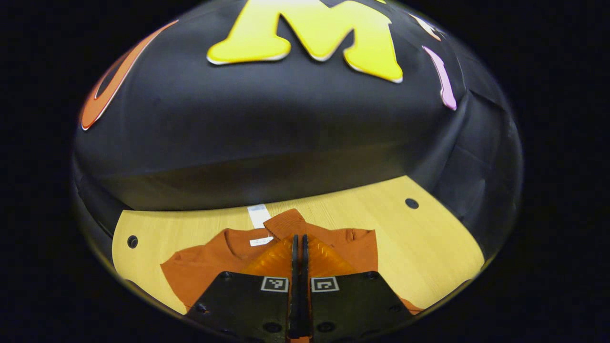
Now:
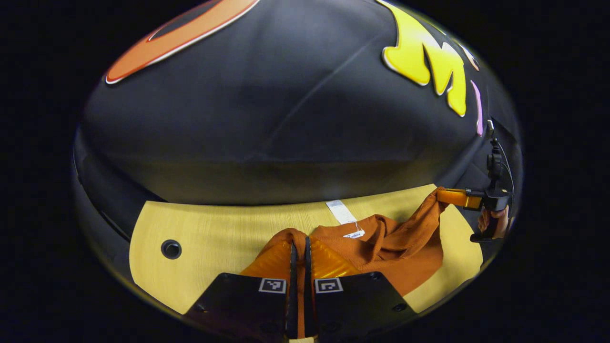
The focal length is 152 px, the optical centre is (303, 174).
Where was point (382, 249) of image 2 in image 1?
hidden
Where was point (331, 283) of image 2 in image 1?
on the gripper
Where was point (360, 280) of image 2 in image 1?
on the gripper
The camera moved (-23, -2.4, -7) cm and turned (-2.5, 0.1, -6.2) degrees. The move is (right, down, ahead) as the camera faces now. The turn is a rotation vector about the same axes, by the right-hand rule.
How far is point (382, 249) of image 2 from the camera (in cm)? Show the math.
Same point in image 1: hidden, so can't triangulate
Depth: about 24.1 cm
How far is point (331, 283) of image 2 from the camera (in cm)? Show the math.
Same point in image 1: it moves with the camera, so can't triangulate
Depth: about 6.1 cm
